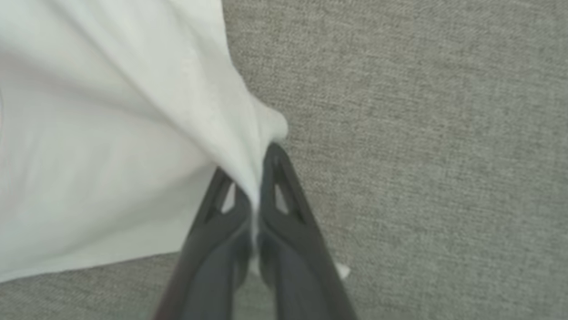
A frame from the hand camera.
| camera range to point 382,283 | 13.6 centimetres |
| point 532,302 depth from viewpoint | 13.9 centimetres |
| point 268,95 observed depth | 13.1 centimetres |
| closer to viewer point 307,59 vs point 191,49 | Point 191,49 |
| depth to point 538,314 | 13.9 centimetres |
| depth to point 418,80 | 13.5 centimetres |
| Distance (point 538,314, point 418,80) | 7.5 centimetres |
